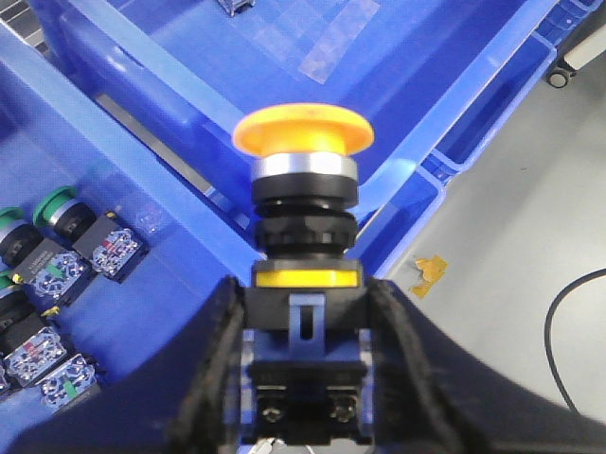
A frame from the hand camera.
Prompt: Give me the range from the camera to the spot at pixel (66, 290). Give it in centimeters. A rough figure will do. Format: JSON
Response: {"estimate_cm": 33}

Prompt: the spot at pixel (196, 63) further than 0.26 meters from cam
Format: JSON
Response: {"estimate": true}

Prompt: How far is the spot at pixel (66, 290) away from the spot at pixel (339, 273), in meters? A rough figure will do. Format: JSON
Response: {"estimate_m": 0.28}

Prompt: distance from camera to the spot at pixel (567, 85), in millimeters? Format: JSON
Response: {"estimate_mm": 1580}

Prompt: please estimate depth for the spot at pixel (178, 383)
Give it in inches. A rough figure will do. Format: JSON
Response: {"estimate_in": 3}

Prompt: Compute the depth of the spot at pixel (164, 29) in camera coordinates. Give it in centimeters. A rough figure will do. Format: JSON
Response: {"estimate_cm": 45}

